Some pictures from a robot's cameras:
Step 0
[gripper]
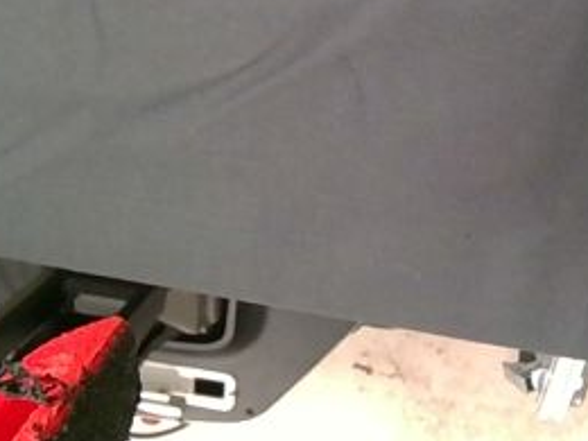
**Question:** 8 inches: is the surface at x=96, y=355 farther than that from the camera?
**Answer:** No

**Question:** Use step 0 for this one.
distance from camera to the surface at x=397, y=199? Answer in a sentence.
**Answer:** The surface at x=397, y=199 has a depth from the camera of 11.4 inches.

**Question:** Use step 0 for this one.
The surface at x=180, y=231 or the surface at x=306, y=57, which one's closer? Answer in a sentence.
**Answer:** Depth-wise, of the surface at x=306, y=57 and the surface at x=180, y=231, the nearer is the surface at x=306, y=57.

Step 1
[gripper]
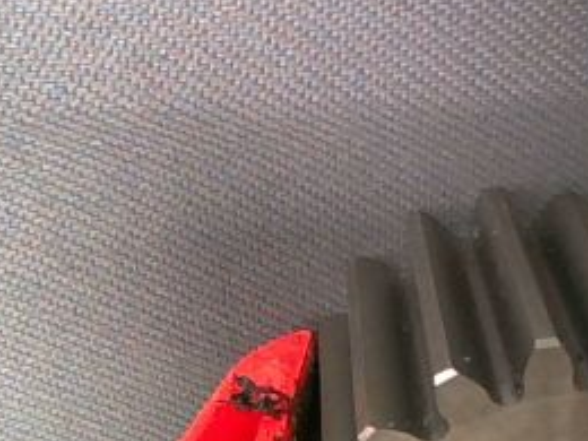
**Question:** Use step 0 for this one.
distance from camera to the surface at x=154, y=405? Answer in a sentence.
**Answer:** The z-distance from the camera to the surface at x=154, y=405 is 46.3 inches.

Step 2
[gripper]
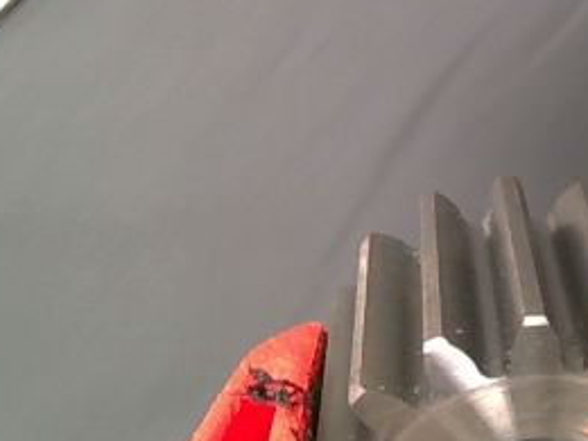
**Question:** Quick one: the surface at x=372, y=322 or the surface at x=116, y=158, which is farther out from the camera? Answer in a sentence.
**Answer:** Between the surface at x=116, y=158 and the surface at x=372, y=322, the more distant from the lens is the surface at x=116, y=158.

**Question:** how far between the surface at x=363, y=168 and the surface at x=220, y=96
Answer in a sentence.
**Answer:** The actual distance between the surface at x=363, y=168 and the surface at x=220, y=96 is close to 2.1 inches.

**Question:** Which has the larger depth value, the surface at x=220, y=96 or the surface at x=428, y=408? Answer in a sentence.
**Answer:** Ranking the surface at x=220, y=96 and the surface at x=428, y=408 by depth, the farther comes out as the surface at x=220, y=96.

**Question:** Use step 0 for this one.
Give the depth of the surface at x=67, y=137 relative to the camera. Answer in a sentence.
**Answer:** The depth at the surface at x=67, y=137 is 11.8 inches.

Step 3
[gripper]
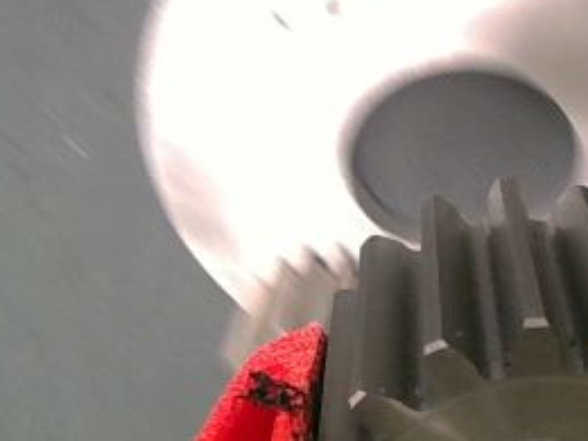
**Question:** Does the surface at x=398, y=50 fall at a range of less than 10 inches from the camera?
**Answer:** Yes

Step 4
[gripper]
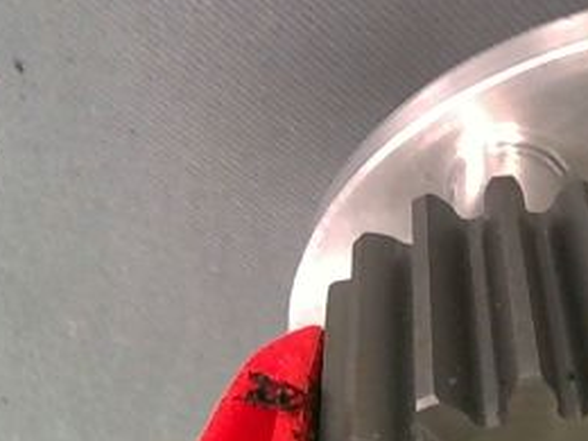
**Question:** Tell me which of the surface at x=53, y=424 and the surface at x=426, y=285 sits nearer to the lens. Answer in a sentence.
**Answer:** Of the surface at x=53, y=424 and the surface at x=426, y=285, the camera is closer to the surface at x=426, y=285.

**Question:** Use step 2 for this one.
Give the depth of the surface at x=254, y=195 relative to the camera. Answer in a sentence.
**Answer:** From the lens, the surface at x=254, y=195 is about 12.1 inches away.

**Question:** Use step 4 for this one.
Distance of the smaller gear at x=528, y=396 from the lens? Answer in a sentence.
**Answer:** The depth at the smaller gear at x=528, y=396 is 2.9 inches.

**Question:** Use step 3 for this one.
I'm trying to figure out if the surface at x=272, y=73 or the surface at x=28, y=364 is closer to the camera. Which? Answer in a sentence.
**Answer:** Of the surface at x=272, y=73 and the surface at x=28, y=364, the shallower in depth is the surface at x=272, y=73.

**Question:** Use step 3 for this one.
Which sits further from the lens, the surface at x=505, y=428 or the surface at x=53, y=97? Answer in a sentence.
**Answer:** Comparing the surface at x=53, y=97 with the surface at x=505, y=428, the object at greater depth is the surface at x=53, y=97.

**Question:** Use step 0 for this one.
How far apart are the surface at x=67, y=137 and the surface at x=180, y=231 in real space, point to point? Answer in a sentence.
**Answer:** Measured in 3D, the distance from the surface at x=67, y=137 to the surface at x=180, y=231 is 1.9 inches.

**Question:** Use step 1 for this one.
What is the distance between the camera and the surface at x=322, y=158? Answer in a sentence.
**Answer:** The surface at x=322, y=158 appears at a camera distance of 3.6 inches.

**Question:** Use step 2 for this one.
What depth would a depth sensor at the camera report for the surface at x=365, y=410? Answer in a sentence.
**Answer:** The surface at x=365, y=410 has a depth from the camera of 3.1 inches.

